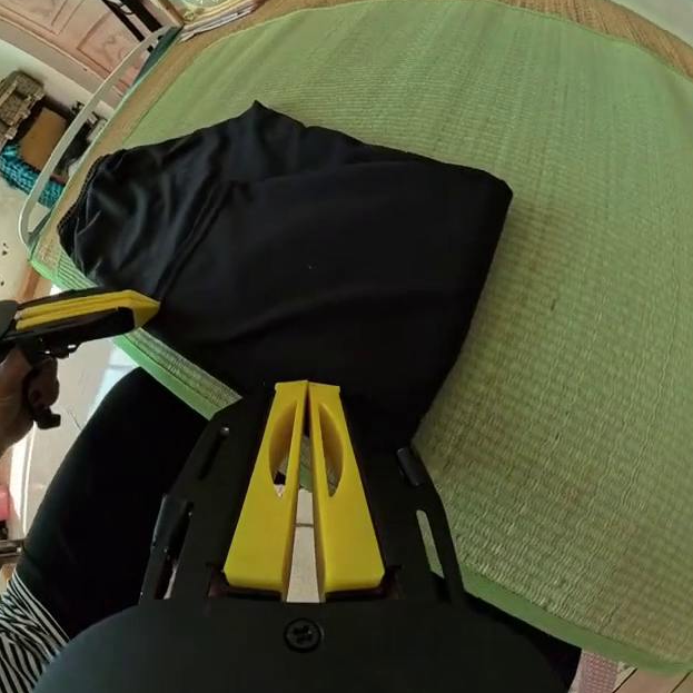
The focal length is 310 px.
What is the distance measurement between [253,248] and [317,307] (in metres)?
0.07

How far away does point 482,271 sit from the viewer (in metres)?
0.16

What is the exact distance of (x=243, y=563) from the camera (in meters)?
0.05

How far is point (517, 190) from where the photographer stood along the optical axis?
182mm

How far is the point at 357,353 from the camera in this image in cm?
17.5

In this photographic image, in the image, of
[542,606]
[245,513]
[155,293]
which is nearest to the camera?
[245,513]

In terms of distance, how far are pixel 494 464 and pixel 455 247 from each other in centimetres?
11.8

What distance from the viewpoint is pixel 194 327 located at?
21.2 cm

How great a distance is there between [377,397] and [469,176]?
141 mm

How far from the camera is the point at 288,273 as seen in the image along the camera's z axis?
0.20 meters

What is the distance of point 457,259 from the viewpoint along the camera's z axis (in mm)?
169

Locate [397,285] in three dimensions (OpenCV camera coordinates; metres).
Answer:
(0.029, -0.035, 0.177)

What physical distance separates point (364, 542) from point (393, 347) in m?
0.12

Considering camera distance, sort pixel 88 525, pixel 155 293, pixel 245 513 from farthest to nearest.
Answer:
1. pixel 155 293
2. pixel 88 525
3. pixel 245 513

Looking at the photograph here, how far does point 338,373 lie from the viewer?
0.17 metres

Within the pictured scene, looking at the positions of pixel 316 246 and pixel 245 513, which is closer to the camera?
pixel 245 513

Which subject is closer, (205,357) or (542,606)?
(542,606)

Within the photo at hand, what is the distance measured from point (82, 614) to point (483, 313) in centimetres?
35.6

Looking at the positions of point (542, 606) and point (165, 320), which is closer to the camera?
point (542, 606)

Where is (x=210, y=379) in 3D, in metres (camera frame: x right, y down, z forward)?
(-0.096, 0.022, 0.207)

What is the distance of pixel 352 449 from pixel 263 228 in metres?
0.19

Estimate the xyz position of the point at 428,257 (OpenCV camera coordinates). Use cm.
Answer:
(4.7, -5.1, 17.5)

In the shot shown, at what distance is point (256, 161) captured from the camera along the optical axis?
25.3 centimetres
